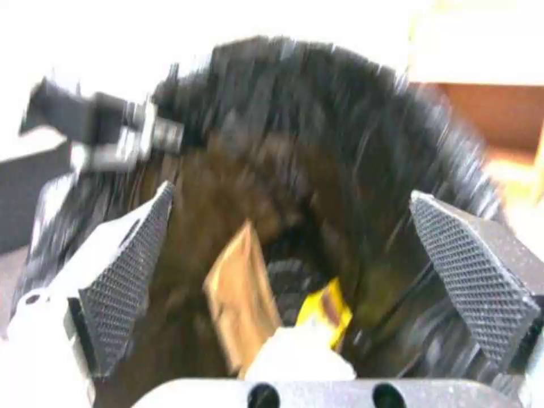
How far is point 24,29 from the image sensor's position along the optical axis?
0.383 m

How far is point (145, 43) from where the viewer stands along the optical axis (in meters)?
0.469

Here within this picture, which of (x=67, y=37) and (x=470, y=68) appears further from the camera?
(x=470, y=68)

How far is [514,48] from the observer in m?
0.704

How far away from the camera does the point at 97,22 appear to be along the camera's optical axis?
0.431 m

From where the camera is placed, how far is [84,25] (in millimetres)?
421

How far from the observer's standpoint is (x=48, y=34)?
394 mm

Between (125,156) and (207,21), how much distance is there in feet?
1.310

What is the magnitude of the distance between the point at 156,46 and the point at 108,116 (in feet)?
1.131

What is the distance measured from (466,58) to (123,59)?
2.893 ft

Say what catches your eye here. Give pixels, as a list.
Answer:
- brown paper bag (241, 294)
- yellow wrapper (326, 309)

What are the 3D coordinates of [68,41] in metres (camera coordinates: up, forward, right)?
(0.183, 0.406, -0.304)

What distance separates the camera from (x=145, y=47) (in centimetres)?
46.9

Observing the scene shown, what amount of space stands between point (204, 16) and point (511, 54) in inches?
30.58

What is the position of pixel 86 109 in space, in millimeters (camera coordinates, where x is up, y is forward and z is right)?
(47, 179, -121)

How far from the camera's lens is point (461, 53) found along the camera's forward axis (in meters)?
0.793

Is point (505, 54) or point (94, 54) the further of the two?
point (505, 54)
